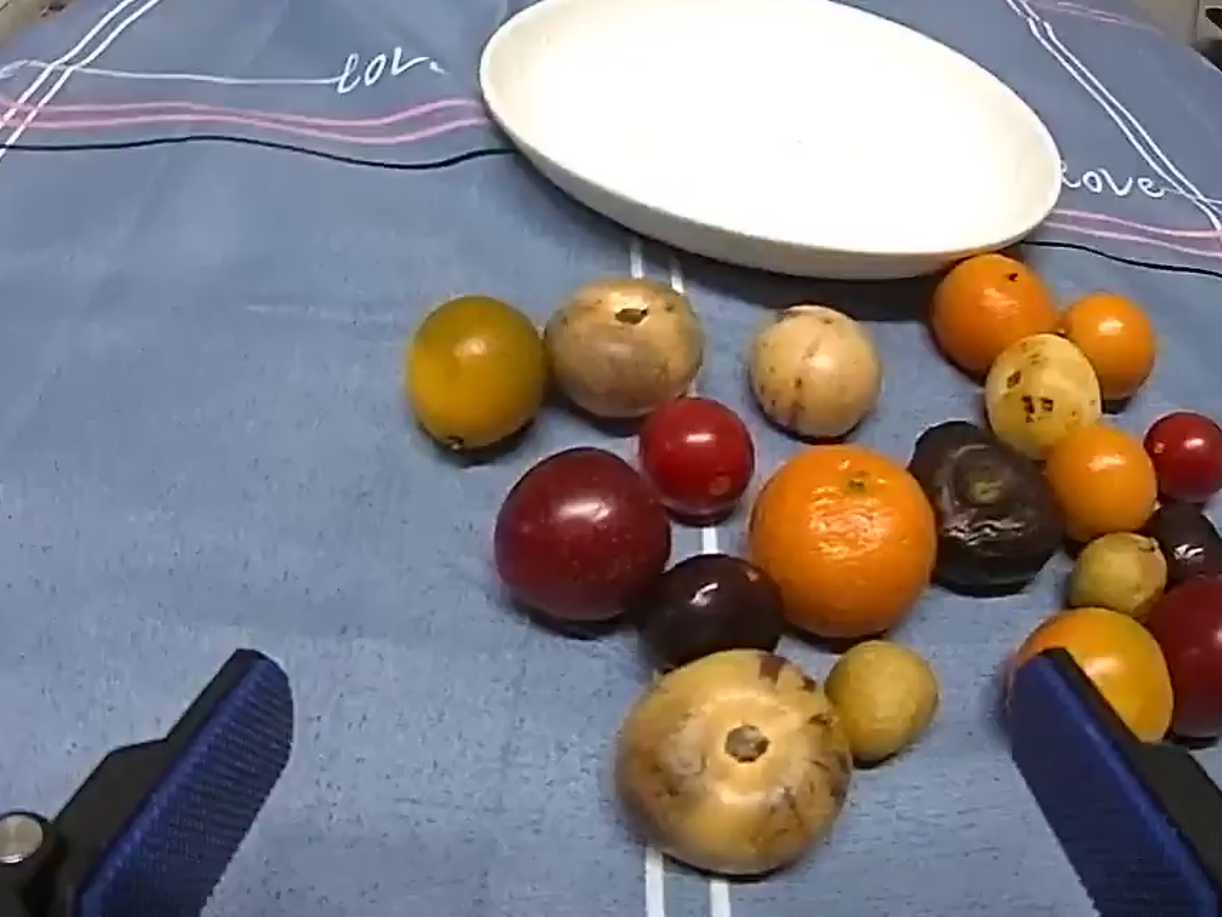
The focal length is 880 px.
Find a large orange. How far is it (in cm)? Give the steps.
Position in the image: (841, 524)
Edge pixels: (795, 457), (895, 621)
Apparent span = √((895 − 795)² + (621 − 457)²) = 192 px
Actual span ≈ 4.5 cm
Distance = focal length × actual span ÷ apparent span = 880 × 4.5 ÷ 192 = 20.6 cm
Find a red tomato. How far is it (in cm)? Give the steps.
Position in the image: (698, 454)
Edge pixels: (696, 396), (696, 522)
Apparent span = 522 − 396 = 126 px
Actual span ≈ 3.2 cm
Distance = focal length × actual span ÷ apparent span = 880 × 3.2 ÷ 126 = 22.3 cm
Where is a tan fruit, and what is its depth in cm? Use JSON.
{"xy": [730, 757], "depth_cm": 15.3}
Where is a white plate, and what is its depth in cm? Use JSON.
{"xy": [745, 126], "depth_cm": 38.1}
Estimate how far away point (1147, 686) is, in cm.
16.9
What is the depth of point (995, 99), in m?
0.391
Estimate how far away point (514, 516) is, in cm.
18.9
